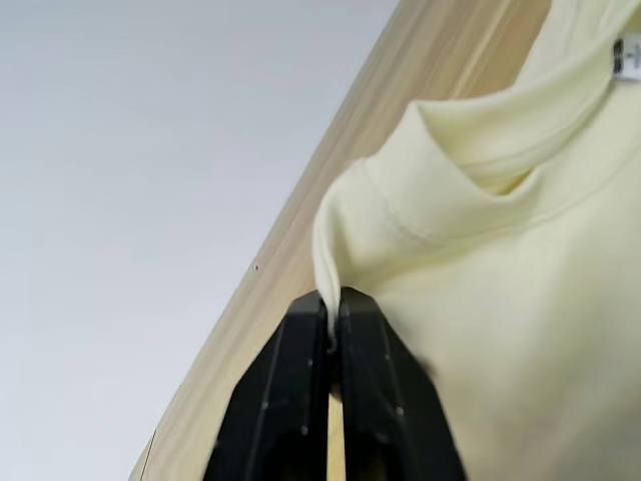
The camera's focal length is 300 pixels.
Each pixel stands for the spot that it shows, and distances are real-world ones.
[request] Any idea how far the point at (x=364, y=344) is from the point at (x=611, y=133)? Round it. Use a full sentence.
[reply] As the crow flies, the point at (x=364, y=344) to the point at (x=611, y=133) is 0.11 meters.
[request] What's the distance from my viewpoint to the point at (x=534, y=66)? Round it. Use a full sentence.
[reply] The range from the camera to the point at (x=534, y=66) is 0.12 meters.
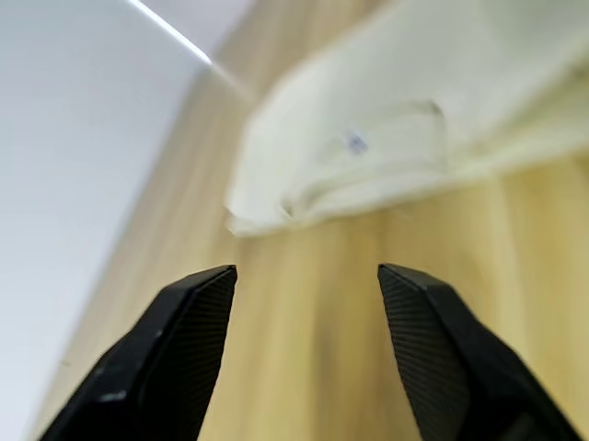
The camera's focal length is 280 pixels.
[request] Any idea how far the point at (x=62, y=346) is from the point at (x=157, y=318)? Round it. Use a full sentence.
[reply] As the crow flies, the point at (x=62, y=346) to the point at (x=157, y=318) is 0.67 meters.
[request] What's the distance from my viewpoint to the point at (x=271, y=265)? Round it. Use a full sentence.
[reply] The range from the camera to the point at (x=271, y=265) is 0.25 meters.
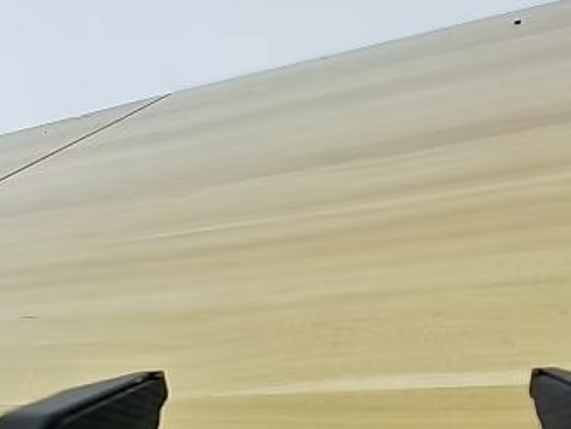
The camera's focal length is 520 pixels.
[request] Any idea how far the point at (x=355, y=327) is from the point at (x=372, y=104)? Round it. Use a full sentence.
[reply] As the crow flies, the point at (x=355, y=327) to the point at (x=372, y=104) is 0.28 meters.
[request] What's the distance from my viewpoint to the point at (x=461, y=125)? Round it. Use a full sentence.
[reply] The range from the camera to the point at (x=461, y=125) is 0.32 meters.
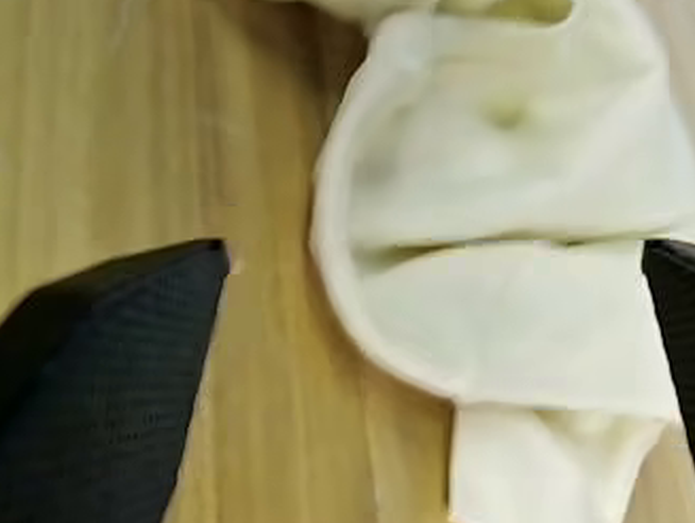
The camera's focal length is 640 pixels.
[request] Any idea how far the point at (x=128, y=37) is from the point at (x=28, y=7)? Round it. Use a full sentence.
[reply] As the crow flies, the point at (x=128, y=37) to the point at (x=28, y=7) is 0.03 meters.
[request] What's the distance from my viewpoint to the point at (x=128, y=37)? Round it. Use a full sentence.
[reply] The range from the camera to the point at (x=128, y=37) is 0.20 meters.
